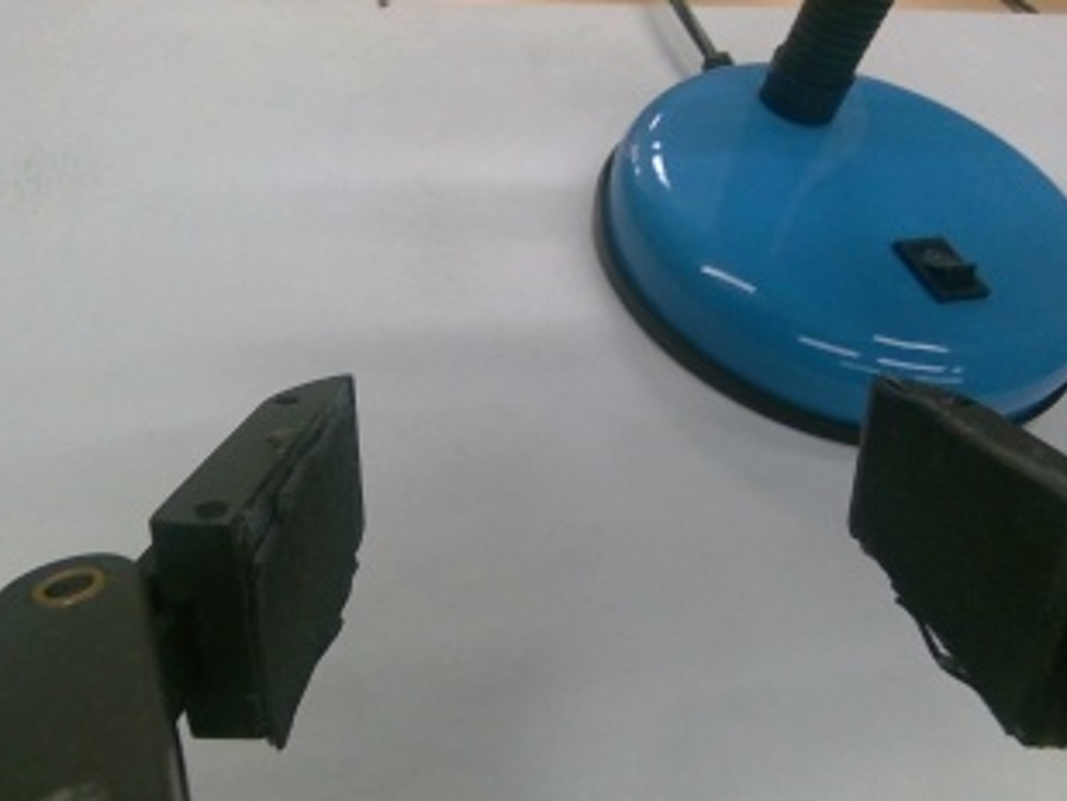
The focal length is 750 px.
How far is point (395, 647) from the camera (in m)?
0.136
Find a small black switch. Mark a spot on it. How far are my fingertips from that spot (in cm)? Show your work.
Where the fingertips would meet: pixel (599, 428), depth ~ 11.2 cm
Small black switch: pixel (940, 271), depth ~ 18.1 cm
Ahead = object depth - fingertip depth = 18.1 - 11.2 = 6.9 cm
Right of the fingertips ~ 8.9 cm
Down from the fingertips ~ -3.7 cm
Total distance = sqrt(ahead**2 + right**2 + down**2) = sqrt(6.9**2 + 8.9**2 + (-3.7)**2) = 11.9 cm
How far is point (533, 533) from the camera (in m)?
0.155
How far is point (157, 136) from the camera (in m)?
0.218
